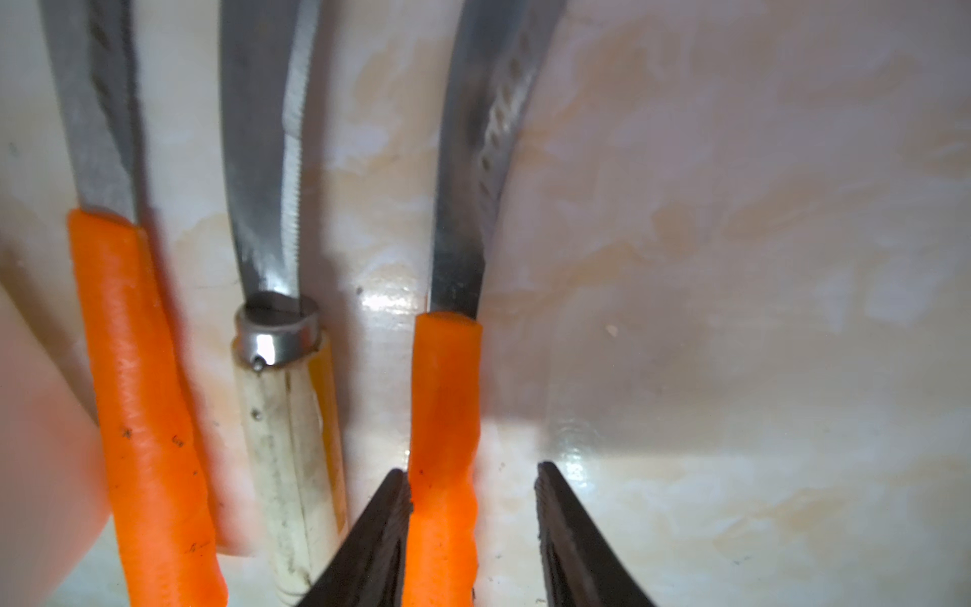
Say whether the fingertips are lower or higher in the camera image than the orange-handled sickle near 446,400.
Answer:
lower
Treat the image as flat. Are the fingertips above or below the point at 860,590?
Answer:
above
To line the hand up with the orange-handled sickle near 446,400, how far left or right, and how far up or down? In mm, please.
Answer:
7 millimetres left / 29 millimetres up
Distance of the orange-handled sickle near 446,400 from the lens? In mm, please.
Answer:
82 millimetres
